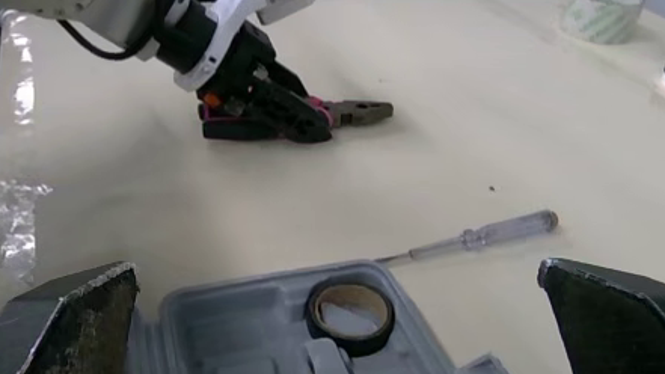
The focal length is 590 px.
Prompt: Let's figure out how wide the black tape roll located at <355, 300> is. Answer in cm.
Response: approx. 4.3 cm

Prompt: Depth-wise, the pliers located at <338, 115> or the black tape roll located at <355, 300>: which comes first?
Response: the black tape roll

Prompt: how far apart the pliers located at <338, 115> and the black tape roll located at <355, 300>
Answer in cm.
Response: approx. 19.8 cm

